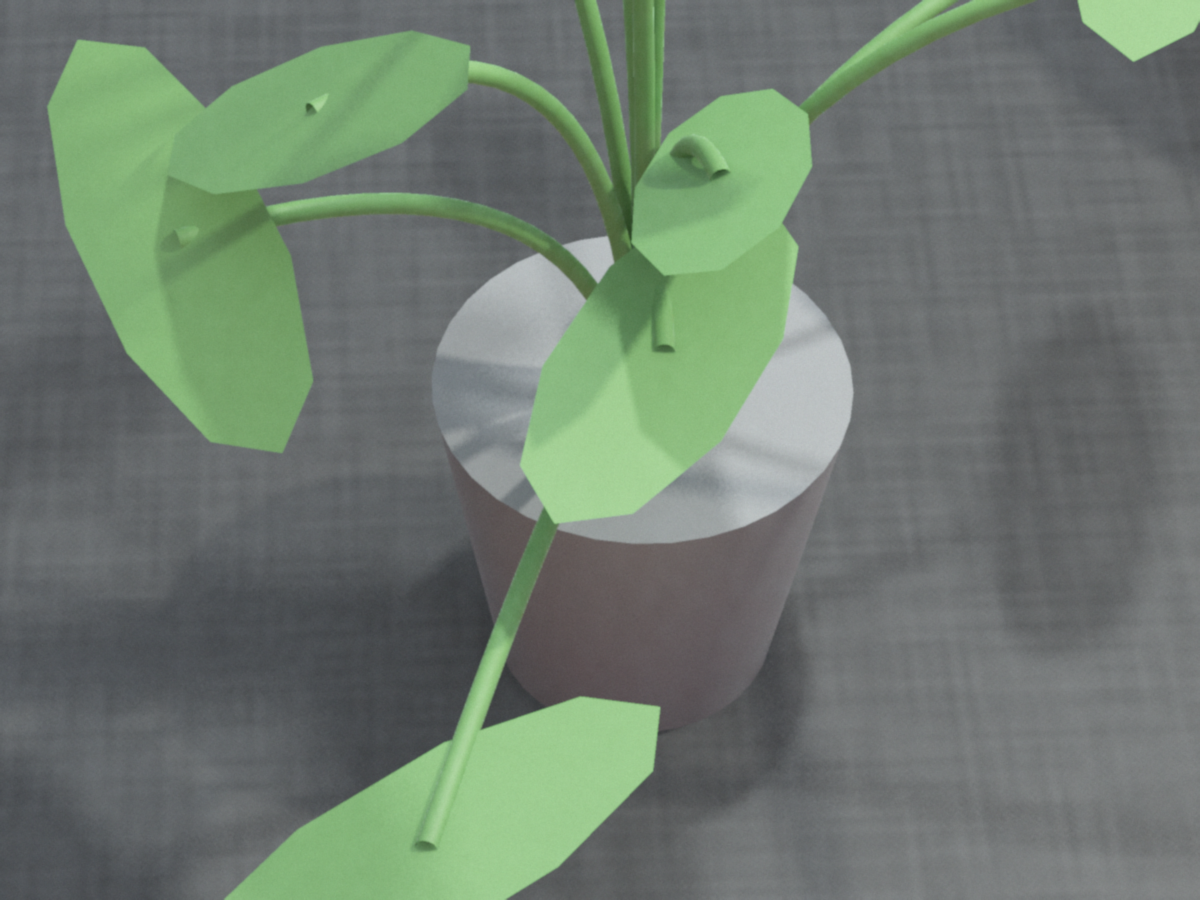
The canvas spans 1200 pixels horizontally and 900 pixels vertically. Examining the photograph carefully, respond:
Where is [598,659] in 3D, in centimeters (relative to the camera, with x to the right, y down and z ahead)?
(0.0, 4.4, 79.2)

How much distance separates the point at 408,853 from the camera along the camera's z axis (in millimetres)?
635

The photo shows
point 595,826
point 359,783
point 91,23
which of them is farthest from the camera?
point 91,23

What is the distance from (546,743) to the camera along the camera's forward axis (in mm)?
649

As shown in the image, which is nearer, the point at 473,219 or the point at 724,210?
the point at 724,210

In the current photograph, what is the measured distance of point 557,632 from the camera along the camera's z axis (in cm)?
78.9

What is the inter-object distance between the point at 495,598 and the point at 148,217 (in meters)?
0.144

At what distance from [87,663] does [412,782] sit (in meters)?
0.198

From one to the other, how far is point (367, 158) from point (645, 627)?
202 millimetres

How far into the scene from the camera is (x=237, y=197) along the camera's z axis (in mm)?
690

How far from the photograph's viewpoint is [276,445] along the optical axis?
672mm

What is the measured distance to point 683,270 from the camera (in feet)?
2.115

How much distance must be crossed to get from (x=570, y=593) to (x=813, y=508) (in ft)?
0.175

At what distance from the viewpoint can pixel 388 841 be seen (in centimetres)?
63.8

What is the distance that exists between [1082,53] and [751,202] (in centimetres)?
32.4

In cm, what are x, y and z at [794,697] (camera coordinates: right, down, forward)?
(4.3, 5.4, 82.4)

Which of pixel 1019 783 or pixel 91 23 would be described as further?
pixel 91 23

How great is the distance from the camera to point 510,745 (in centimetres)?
65.0

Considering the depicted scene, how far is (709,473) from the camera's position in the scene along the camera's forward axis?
0.762 meters

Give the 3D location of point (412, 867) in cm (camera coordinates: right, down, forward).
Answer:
(-3.2, 7.0, 63.3)

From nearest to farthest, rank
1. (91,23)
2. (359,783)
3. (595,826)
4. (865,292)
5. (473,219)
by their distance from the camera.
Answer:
(595,826)
(473,219)
(359,783)
(865,292)
(91,23)

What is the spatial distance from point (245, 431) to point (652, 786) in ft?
0.558

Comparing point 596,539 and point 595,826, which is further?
point 596,539
